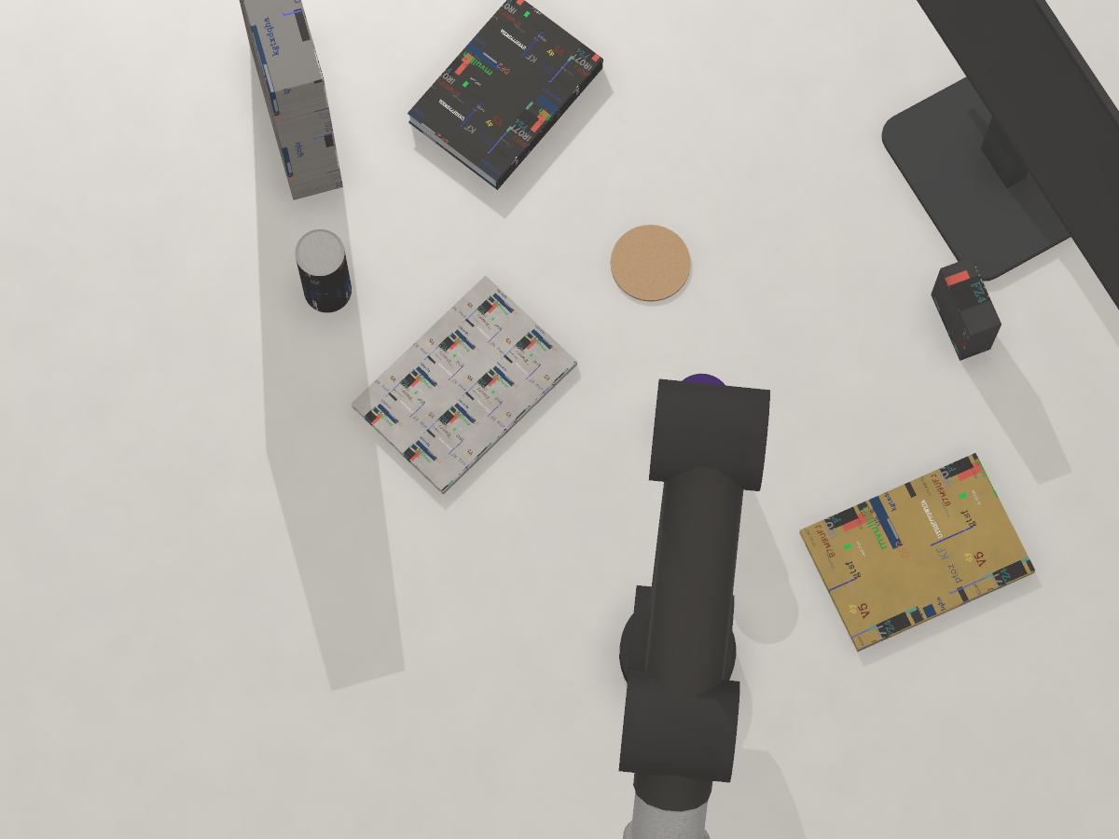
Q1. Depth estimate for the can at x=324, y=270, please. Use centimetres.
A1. 335

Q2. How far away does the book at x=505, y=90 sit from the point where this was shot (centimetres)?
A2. 352

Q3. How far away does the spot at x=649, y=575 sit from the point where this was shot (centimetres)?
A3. 340

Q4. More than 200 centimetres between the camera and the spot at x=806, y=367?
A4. Yes

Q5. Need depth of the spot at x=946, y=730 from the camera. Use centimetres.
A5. 335

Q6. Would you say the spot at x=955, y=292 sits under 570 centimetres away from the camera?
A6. Yes

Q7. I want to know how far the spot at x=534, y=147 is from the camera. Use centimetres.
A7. 353

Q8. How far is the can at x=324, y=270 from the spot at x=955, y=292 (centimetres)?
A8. 68

